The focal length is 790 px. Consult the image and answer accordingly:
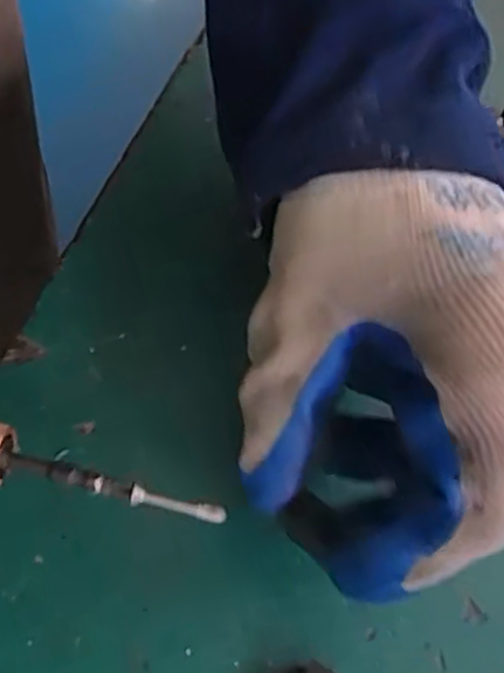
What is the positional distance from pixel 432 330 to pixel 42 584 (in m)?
0.139

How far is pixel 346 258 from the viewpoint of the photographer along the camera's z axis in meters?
0.203

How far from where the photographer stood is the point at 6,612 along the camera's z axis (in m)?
0.234

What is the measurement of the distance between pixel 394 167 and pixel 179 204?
139 millimetres

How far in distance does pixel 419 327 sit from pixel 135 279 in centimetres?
14.1

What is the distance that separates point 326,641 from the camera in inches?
9.54

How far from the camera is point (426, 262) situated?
19.3 centimetres

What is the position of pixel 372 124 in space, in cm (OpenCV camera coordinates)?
(3.0, -5.5, 20.5)

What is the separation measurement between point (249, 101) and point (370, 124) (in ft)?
0.146

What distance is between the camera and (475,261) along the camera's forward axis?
192mm

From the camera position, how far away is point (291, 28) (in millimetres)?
218

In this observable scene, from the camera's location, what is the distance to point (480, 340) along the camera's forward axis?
0.607 feet

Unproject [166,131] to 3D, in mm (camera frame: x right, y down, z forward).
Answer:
(-38, -91, 343)

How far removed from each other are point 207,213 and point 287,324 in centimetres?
12.6

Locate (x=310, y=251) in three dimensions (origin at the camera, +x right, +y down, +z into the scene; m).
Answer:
(0.015, -0.023, 0.209)

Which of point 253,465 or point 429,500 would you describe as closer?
point 429,500

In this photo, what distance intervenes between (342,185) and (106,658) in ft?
0.490

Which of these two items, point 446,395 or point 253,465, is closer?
point 446,395

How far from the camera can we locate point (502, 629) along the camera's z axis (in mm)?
253

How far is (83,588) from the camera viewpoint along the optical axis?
23.9cm

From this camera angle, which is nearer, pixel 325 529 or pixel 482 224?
pixel 482 224
